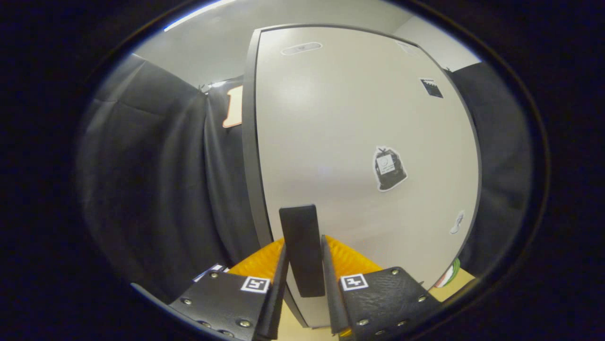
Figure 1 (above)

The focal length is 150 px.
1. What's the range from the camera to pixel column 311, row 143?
Around 13.8 centimetres.
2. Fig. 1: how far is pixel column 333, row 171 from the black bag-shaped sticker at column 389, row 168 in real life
Around 5.8 centimetres.
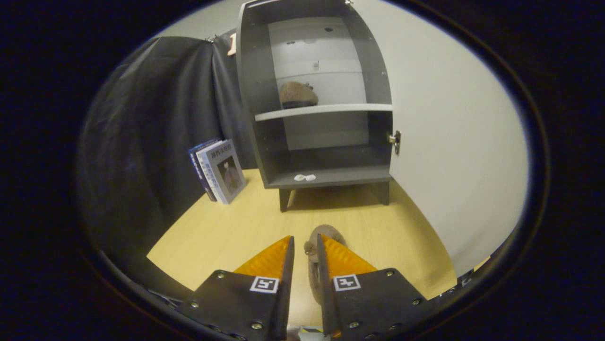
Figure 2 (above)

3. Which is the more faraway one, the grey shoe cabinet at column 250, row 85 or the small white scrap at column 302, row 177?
The small white scrap.
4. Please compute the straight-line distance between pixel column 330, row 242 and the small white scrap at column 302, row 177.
Around 30.4 centimetres.
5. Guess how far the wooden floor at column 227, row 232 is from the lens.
Around 41.2 centimetres.
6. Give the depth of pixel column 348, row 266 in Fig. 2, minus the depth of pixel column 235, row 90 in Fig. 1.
-66.4 centimetres.
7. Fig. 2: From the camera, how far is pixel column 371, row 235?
Around 34.4 centimetres.
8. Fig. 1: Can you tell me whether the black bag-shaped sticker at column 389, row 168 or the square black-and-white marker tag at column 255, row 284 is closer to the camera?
The square black-and-white marker tag.
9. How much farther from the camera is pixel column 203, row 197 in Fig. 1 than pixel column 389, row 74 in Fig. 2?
42.9 centimetres.
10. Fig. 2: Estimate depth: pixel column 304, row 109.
Around 30.5 centimetres.
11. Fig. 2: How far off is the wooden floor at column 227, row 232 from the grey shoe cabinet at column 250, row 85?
Around 48.4 centimetres.
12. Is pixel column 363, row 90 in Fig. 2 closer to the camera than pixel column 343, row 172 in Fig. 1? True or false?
False.
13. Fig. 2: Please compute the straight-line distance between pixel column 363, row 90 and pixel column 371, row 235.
Around 56.5 centimetres.
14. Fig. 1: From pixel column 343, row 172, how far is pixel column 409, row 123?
Around 10.5 centimetres.
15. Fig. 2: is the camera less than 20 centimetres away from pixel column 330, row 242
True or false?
True.
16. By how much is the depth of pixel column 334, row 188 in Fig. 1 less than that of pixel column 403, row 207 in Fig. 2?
27.0 centimetres.
